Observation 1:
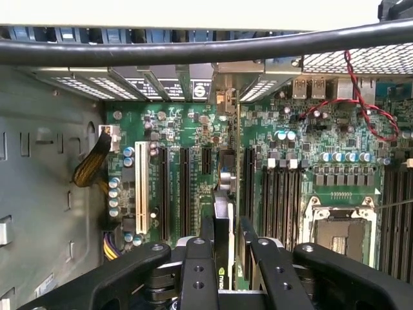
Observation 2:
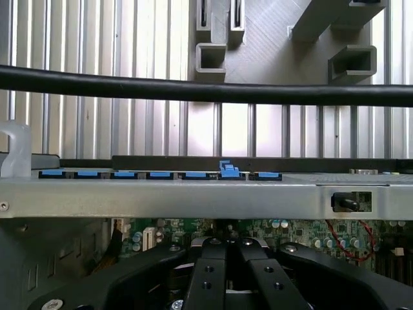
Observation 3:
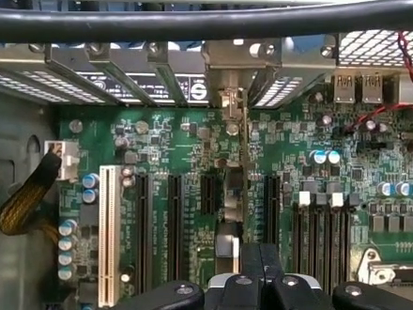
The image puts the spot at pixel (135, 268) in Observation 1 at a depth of 91 millimetres.
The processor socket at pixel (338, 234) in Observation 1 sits 254 millimetres from the camera.
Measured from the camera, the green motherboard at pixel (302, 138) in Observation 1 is 248 millimetres away.
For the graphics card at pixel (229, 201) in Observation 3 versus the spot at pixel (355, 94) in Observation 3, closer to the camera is the graphics card at pixel (229, 201) in Observation 3.
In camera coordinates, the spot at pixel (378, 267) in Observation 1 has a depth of 260 millimetres.
